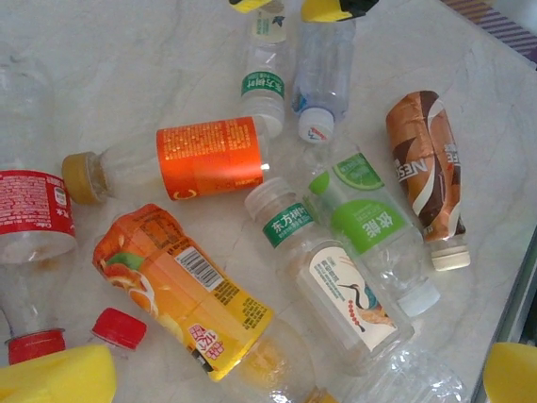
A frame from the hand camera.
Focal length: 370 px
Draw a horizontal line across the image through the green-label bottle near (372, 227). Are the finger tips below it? yes
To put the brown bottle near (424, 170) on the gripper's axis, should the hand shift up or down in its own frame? down
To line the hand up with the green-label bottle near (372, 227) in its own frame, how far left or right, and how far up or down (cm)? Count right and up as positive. [6.0, -5.8]
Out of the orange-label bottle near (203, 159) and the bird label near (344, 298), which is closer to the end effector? bird label
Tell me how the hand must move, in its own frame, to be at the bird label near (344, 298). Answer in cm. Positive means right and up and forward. [3.4, -9.1, 14.6]
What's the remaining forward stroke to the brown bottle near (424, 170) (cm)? 24.7
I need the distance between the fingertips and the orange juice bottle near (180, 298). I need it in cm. 16.8
